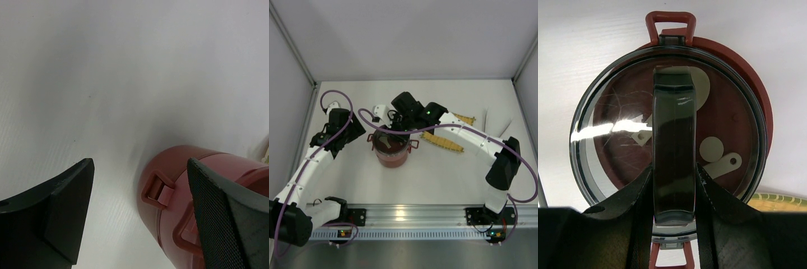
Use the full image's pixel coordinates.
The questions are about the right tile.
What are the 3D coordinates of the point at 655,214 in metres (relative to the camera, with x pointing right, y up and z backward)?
(-0.009, -0.042, -0.116)

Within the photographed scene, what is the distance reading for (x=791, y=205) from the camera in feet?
1.173

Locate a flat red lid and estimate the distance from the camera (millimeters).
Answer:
[735, 112], 172 millimeters

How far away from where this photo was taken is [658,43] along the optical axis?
158 mm

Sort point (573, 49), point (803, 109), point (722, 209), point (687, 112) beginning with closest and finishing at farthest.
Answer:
point (722, 209)
point (687, 112)
point (573, 49)
point (803, 109)

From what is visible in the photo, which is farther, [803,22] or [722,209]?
[803,22]

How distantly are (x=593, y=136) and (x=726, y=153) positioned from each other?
0.103m

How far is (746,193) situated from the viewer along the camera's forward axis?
171 mm

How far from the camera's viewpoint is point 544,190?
0.347 metres

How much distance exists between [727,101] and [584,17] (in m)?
0.266

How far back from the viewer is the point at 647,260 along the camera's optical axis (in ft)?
0.306

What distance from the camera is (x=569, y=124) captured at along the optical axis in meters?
0.335

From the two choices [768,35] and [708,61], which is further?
[768,35]

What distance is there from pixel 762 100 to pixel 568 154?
11.53 inches

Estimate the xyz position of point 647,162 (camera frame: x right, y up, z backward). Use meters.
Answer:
(-0.020, -0.022, -0.170)

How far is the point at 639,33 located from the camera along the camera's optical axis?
0.323 m

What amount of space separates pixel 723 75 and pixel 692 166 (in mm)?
83

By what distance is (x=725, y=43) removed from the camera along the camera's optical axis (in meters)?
0.329
